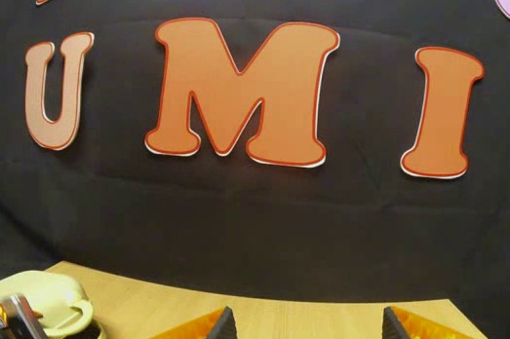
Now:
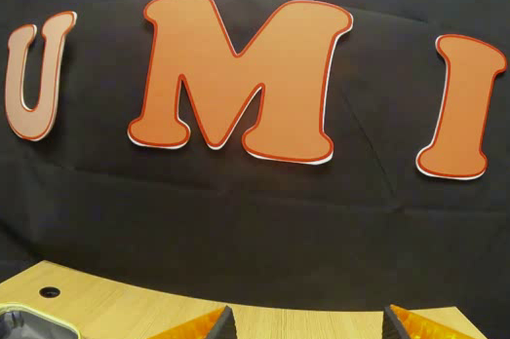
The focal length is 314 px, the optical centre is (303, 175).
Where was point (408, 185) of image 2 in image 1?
[394, 185]
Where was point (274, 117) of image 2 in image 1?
[273, 127]
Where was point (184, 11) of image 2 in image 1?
[192, 33]
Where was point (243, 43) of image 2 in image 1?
[244, 62]
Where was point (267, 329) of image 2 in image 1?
[271, 318]
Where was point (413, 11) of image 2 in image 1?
[395, 26]
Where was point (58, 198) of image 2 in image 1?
[78, 201]
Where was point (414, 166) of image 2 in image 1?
[400, 167]
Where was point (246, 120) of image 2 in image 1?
[249, 130]
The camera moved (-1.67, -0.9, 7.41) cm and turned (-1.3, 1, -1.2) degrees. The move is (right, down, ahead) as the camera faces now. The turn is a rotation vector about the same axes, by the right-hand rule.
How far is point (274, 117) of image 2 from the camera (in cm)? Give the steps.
Same point in image 1: (273, 127)
Lens distortion: too large to triangulate
Estimated depth: about 51.4 cm
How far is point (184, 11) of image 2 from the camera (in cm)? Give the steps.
Same point in image 1: (192, 33)
Lens distortion: too large to triangulate
Estimated depth: about 45.1 cm
